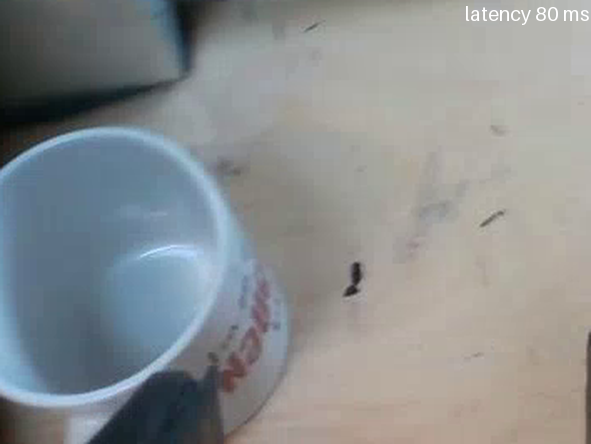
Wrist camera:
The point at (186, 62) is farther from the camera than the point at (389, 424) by 65 millimeters.
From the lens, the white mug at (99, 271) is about 373 millimeters away.
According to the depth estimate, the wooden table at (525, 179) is 376 millimeters from the camera.
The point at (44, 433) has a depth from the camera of 377 millimeters.
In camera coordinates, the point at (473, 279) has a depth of 366 millimeters.
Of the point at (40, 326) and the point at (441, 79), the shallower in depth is the point at (40, 326).
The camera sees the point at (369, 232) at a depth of 380 millimeters.
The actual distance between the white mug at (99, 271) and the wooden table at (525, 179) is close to 159 millimeters.
